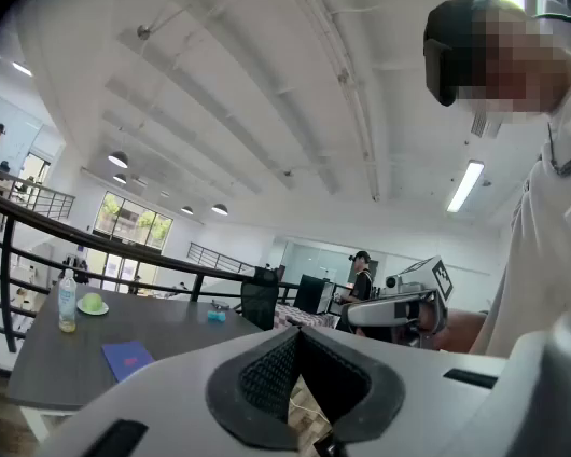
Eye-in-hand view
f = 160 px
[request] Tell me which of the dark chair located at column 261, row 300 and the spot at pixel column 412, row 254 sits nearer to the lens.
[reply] The dark chair located at column 261, row 300
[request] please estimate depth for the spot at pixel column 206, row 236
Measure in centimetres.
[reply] 636.5 cm
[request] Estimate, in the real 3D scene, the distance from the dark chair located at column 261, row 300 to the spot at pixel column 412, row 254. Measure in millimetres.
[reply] 3036 mm
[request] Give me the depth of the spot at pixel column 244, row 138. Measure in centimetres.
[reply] 338.9 cm
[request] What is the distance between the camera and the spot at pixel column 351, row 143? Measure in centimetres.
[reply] 256.1 cm
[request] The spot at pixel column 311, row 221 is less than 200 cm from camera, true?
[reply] No
